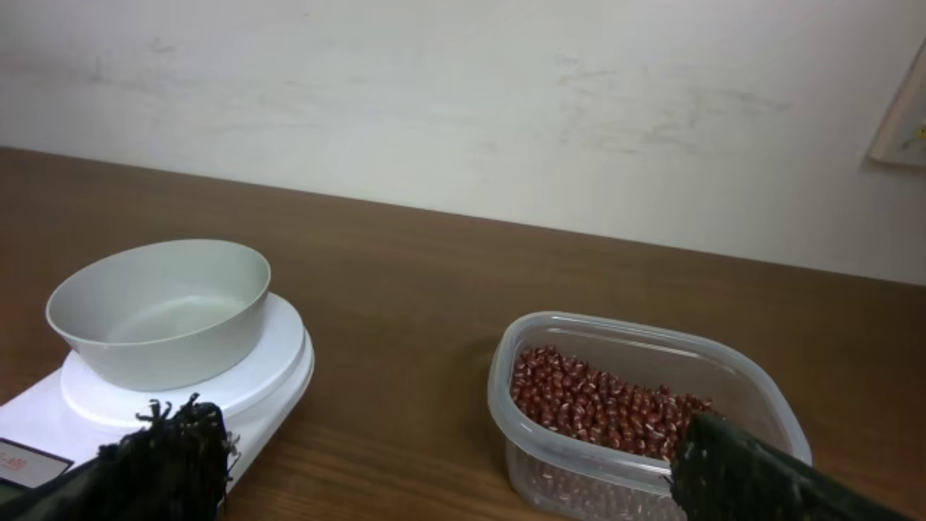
Measuring x from the photo's centre, increasing to the right, is the white scale seen at (68, 417)'s horizontal error positive or negative?
Answer: negative
Is the left half of the image free of the part of the white scale seen at (68, 417)?
Answer: no
